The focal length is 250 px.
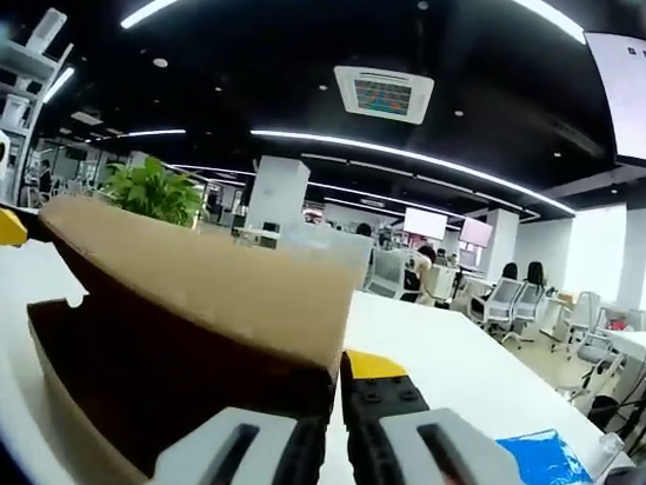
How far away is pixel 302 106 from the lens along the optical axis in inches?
120.43

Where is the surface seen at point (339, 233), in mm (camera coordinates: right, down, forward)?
(80, -42, 1191)

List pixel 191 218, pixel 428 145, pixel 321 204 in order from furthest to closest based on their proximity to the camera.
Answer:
pixel 321 204, pixel 428 145, pixel 191 218

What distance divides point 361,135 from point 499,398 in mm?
3902

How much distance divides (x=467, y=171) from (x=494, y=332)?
105.55 inches

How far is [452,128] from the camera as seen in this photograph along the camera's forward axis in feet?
8.81

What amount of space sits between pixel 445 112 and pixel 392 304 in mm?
2594

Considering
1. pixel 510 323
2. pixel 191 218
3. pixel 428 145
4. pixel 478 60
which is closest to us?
pixel 191 218

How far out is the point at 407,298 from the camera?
240.4 centimetres

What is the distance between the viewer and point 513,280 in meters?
2.08

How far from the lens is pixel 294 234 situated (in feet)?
3.97

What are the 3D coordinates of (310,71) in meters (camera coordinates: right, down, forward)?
(-0.155, -1.895, 2.268)

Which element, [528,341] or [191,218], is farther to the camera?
[528,341]

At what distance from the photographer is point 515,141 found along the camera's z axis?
2.35 meters

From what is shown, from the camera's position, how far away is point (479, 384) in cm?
35.4

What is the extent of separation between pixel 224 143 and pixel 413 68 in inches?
164.09

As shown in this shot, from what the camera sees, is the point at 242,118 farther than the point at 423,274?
Yes

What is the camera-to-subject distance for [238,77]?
8.152 ft

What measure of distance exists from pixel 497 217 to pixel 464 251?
7.964 feet

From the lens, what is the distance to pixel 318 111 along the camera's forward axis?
10.285ft

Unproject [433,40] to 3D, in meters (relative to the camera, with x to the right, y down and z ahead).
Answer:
(0.915, -1.691, 1.397)

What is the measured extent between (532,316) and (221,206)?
577.4 cm

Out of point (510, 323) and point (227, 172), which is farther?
point (227, 172)
